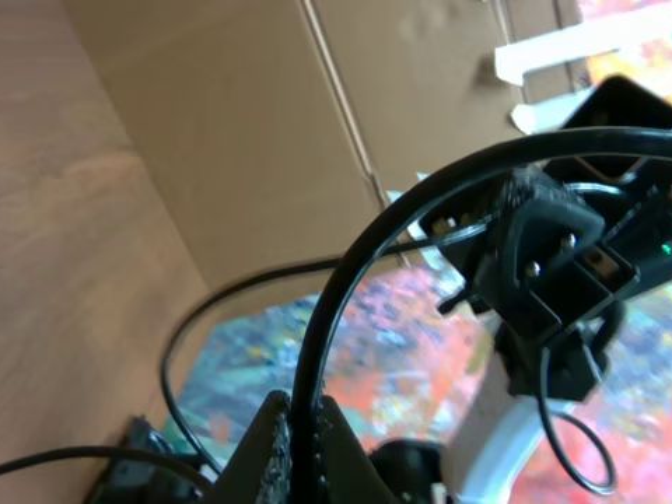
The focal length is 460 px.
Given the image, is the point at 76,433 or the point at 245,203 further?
the point at 245,203

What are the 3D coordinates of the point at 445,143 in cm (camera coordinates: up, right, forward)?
(20.9, 21.1, 89.4)

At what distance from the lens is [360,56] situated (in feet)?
2.734

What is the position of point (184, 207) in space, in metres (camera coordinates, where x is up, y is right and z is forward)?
(0.096, -0.332, 0.972)

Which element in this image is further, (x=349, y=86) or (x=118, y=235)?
(x=349, y=86)

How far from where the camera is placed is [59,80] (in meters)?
0.747

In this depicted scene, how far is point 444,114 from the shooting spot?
2.859 ft

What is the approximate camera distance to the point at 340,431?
2.88 inches

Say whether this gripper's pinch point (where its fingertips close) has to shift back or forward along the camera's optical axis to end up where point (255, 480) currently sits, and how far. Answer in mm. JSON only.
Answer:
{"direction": "back", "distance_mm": 37}

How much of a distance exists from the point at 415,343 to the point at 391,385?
0.139m

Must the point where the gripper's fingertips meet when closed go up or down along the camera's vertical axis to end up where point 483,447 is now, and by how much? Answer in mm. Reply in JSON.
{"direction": "down", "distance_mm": 145}

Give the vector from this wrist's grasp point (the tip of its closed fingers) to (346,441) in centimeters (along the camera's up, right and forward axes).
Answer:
(0.5, 0.9, -2.5)

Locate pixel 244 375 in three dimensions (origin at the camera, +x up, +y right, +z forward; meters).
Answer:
(-0.322, -0.239, 1.167)

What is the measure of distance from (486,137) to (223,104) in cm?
51.2

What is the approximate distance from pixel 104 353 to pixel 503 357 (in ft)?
1.834

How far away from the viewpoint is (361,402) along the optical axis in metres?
1.184

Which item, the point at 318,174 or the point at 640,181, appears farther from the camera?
the point at 318,174

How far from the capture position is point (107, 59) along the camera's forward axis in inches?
33.64

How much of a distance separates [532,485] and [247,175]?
1.125m

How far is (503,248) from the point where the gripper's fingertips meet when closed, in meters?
0.142

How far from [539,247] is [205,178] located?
32.28 inches

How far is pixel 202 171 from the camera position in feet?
3.071

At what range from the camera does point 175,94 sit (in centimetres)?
87.5

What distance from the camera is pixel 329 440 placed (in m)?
0.070

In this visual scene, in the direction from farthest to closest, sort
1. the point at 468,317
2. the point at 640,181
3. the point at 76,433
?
the point at 468,317
the point at 76,433
the point at 640,181

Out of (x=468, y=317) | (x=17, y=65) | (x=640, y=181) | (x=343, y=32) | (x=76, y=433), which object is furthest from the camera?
(x=468, y=317)

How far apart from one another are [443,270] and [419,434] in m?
0.487
